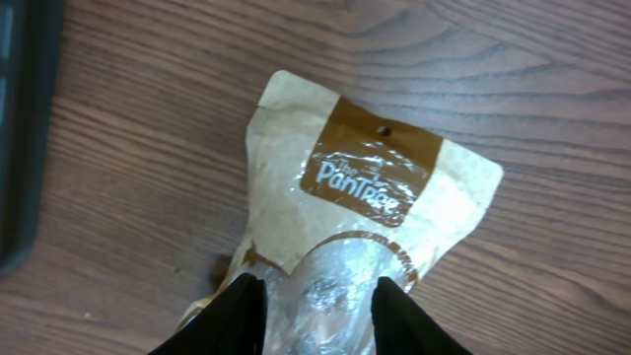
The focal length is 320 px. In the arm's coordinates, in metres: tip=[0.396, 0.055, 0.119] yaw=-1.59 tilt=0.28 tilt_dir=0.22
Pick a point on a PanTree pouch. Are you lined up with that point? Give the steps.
PanTree pouch: pixel (371, 192)
Where the gripper would land: (326, 205)
Offset right in the image ≈ 0.026 m
Offset up in the image ≈ 0.007 m
Image right, in the arm's axes = (cos(yaw), sin(yaw)) = (cos(-1.59), sin(-1.59)) = (-0.019, -1.000)
Image up, in the arm's axes = (-sin(yaw), cos(yaw)) = (1.000, -0.019)
Move = offset right · image right + offset up · image up = 0.026 · (-0.019, -1.000) + 0.007 · (1.000, -0.019) = (0.007, -0.026) m
New position = tip + move = (0.396, 0.055) + (0.007, -0.026) = (0.403, 0.029) m
Length of the move = √(0.007² + (-0.026)²) = 0.027 m
Lined up (within 0.02 m)? 0.027 ≥ 0.02, so no
